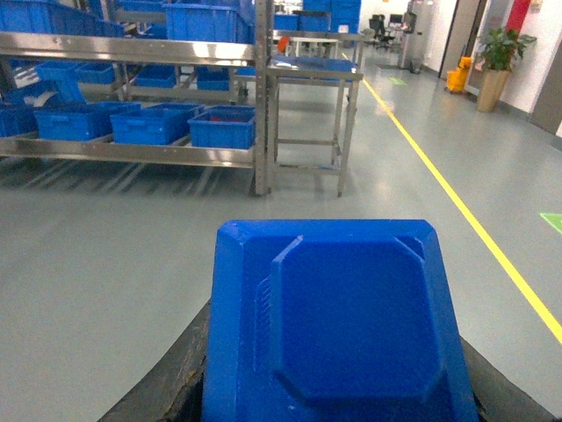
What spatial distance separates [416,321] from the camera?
63mm

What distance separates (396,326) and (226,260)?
0.033m

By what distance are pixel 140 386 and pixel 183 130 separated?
2432 millimetres

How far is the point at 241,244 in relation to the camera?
66mm

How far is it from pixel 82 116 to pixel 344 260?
2373 millimetres

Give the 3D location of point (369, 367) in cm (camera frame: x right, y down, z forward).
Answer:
(1.4, 2.6, 6.2)

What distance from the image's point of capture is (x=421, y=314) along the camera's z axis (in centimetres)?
6.3

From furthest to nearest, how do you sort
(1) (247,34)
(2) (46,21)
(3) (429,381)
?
(1) (247,34)
(2) (46,21)
(3) (429,381)

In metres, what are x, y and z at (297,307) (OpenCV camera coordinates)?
(0.001, 0.015, 0.062)

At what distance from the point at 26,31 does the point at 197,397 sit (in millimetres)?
2292

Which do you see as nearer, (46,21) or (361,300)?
(361,300)

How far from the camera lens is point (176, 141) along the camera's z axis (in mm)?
2125

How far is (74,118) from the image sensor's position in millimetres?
2031

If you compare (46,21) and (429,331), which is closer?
(429,331)

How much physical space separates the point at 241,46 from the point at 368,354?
187.4 cm

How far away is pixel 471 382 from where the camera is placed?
0.066m

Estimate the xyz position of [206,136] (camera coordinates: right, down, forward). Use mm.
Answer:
(-463, -472, 2000)

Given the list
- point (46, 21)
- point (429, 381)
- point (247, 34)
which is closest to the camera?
point (429, 381)

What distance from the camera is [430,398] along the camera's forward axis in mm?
61

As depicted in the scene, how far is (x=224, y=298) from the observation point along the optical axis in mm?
65

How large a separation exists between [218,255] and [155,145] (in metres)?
2.133

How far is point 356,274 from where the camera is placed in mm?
65
